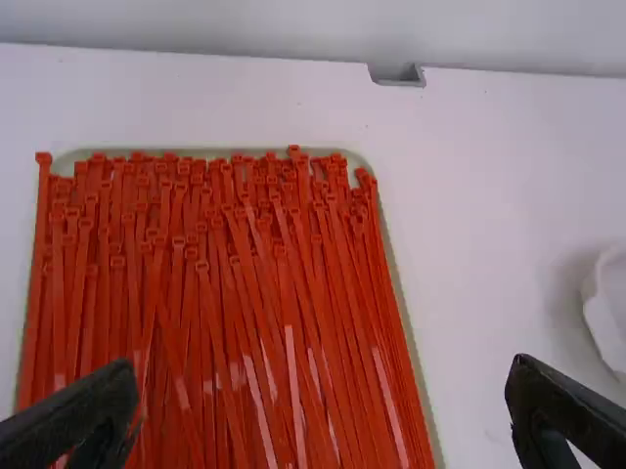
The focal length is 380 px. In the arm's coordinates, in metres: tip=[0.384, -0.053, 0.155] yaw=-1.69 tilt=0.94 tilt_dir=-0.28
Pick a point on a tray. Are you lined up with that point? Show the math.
Tray: at (386, 253)
Where the gripper would land if it went straight down: (265, 410)
Gap right in the picture ≈ 0.095 m
Gap up in the picture ≈ 0.122 m
Picture right, in the arm's axes = (cos(yaw), sin(yaw)) = (cos(-1.69), sin(-1.69)) = (-0.119, -0.993)
Picture up, in the arm's axes = (-sin(yaw), cos(yaw)) = (0.993, -0.119)
Move = gap right × picture right + gap up × picture up = 0.095 × (-0.119, -0.993) + 0.122 × (0.993, -0.119) = (0.110, -0.109) m
Goal = tip + move = (0.384, -0.053) + (0.110, -0.109) = (0.494, -0.162) m
Distance to move = √(0.110² + (-0.109)²) = 0.155 m
Lined up (within 0.02 m)? 0.155 ≥ 0.02, so no
